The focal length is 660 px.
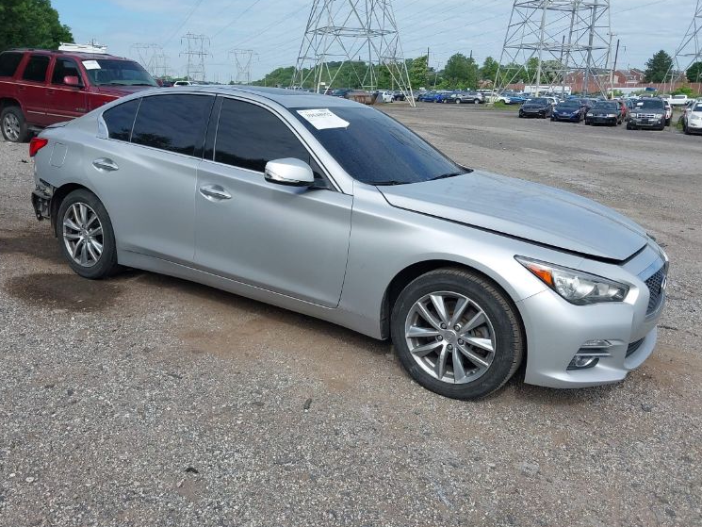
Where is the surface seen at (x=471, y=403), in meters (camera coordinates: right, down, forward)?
(0.68, 0.79, 3.77)

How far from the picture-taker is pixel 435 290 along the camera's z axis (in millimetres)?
3728

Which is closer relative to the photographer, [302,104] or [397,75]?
[302,104]

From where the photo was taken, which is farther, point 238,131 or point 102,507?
point 238,131

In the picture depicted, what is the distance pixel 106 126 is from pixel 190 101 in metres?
0.91

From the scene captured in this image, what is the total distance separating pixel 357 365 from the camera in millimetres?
4180

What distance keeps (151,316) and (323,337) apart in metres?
1.30

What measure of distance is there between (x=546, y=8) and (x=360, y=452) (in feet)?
244

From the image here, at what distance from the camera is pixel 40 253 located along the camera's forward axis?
6187 mm

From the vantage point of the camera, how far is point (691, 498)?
120 inches

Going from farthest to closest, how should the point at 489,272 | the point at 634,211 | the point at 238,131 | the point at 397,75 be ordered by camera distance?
the point at 397,75
the point at 634,211
the point at 238,131
the point at 489,272

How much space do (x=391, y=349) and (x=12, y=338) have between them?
250cm

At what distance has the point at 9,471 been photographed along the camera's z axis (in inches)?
115

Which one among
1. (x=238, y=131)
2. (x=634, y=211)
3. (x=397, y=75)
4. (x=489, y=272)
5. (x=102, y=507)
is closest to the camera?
(x=102, y=507)

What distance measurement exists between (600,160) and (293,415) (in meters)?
15.7

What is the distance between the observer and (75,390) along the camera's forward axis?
3.66 meters

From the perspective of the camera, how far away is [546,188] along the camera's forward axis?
16.4 feet

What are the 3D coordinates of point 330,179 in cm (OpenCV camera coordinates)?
(-13, -53, 413)

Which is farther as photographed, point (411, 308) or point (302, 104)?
point (302, 104)

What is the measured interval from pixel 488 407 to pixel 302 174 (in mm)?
1742

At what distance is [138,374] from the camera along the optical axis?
389 cm

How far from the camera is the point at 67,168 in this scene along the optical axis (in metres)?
5.33

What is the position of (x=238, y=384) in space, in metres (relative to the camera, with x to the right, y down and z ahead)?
(-0.66, 0.70, 3.84)
